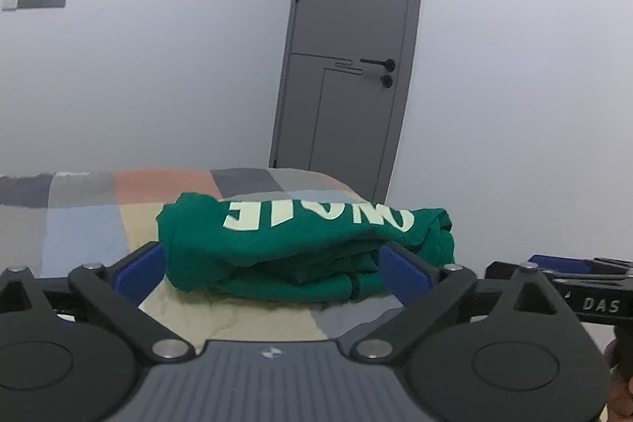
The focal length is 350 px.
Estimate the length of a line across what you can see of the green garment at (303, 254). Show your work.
True size ≈ 17.0 cm
Endpoints: (301, 302), (307, 201)
Apparent size = √((307 - 301)² + (302 - 201)²) = 101 px
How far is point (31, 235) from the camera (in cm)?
52.0
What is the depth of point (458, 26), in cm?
101.0
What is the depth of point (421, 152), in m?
1.21
